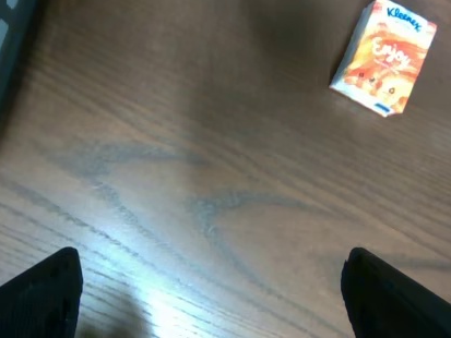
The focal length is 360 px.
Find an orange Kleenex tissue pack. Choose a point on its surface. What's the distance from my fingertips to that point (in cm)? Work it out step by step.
Where the fingertips would meet: pixel (206, 268), depth ≈ 9.5 cm
Orange Kleenex tissue pack: pixel (378, 71), depth ≈ 24.9 cm
Ahead = object depth − fingertip depth = 24.9 − 9.5 = 15.4 cm
Right of the fingertips ≈ 12.0 cm
Down from the fingertips ≈ -8.4 cm
Straight-line distance = √(ahead² + right² + down²) = √(15.4² + 12.0² + (-8.4)²) = 21.3 cm
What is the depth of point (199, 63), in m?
0.272
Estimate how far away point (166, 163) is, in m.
0.264
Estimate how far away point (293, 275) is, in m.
0.263
